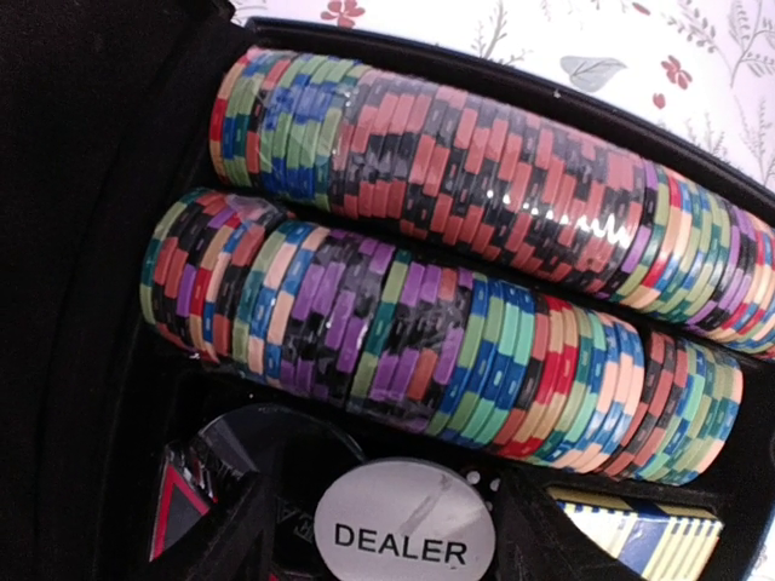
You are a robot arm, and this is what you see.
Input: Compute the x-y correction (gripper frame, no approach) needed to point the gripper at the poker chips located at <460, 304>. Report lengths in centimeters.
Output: It's 1.4 cm right and 5.0 cm up in the gripper's frame.
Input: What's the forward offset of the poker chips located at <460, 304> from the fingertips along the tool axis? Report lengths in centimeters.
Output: Around 0.6 cm to go.
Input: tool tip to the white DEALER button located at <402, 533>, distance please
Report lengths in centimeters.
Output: 1.1 cm.
